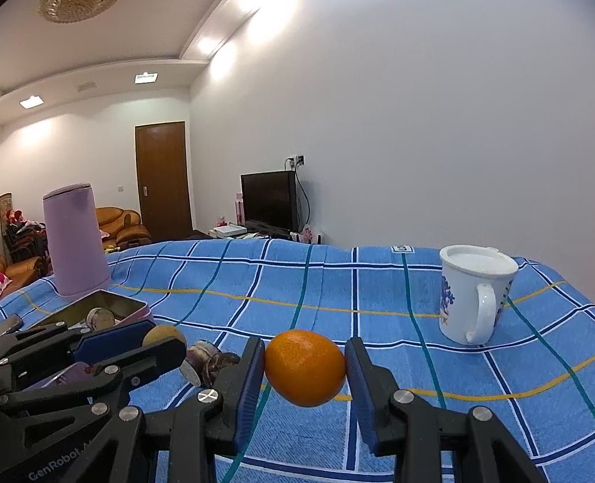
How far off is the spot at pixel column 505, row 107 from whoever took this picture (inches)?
The camera is 30.4 in from the spot at pixel column 505, row 107.
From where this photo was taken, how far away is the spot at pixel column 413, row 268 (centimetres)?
That's 37.0 cm.
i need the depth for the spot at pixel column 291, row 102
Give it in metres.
The spot at pixel column 291, row 102 sits about 1.878 m away.
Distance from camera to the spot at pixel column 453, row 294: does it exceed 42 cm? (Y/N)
N
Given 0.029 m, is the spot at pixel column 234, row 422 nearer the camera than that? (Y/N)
N
